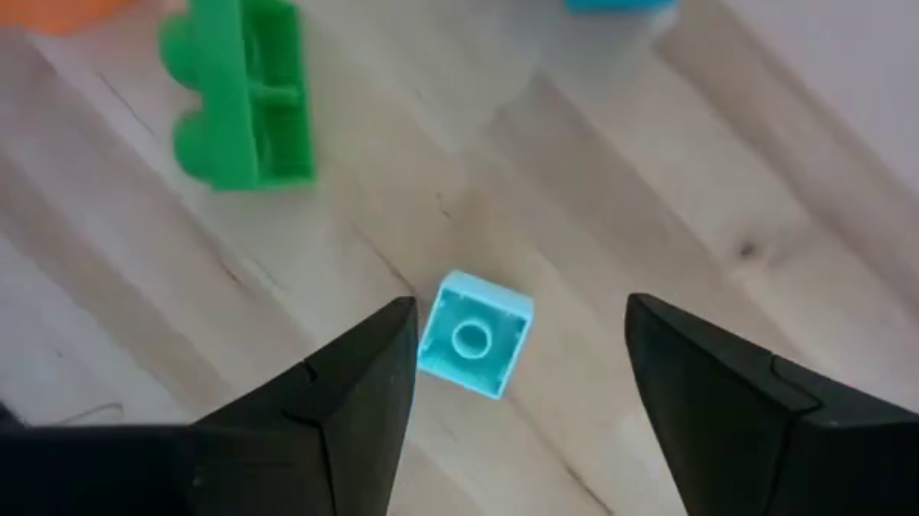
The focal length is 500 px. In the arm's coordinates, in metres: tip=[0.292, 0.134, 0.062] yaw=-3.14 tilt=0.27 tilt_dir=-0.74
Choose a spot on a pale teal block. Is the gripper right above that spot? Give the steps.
Pale teal block: at (474, 335)
Where the gripper would land: (556, 256)
Offset right in the image ≈ -0.024 m
Offset up in the image ≈ -0.024 m
Image right, in the arm's axes = (cos(yaw), sin(yaw)) = (cos(-3.14), sin(-3.14)) = (-1.000, -0.002)
Image up, in the arm's axes = (-sin(yaw), cos(yaw)) = (0.002, -1.000)
Move = offset right × image right + offset up × image up = -0.024 × (-1.000, -0.002) + (-0.024) × (0.002, -1.000) = (0.024, 0.024) m
Goal = tip + move = (0.292, 0.134) + (0.024, 0.024) = (0.316, 0.158) m
Distance to move = √(0.024² + 0.024²) = 0.034 m
Lined up (within 0.02 m)? 0.034 ≥ 0.02, so no
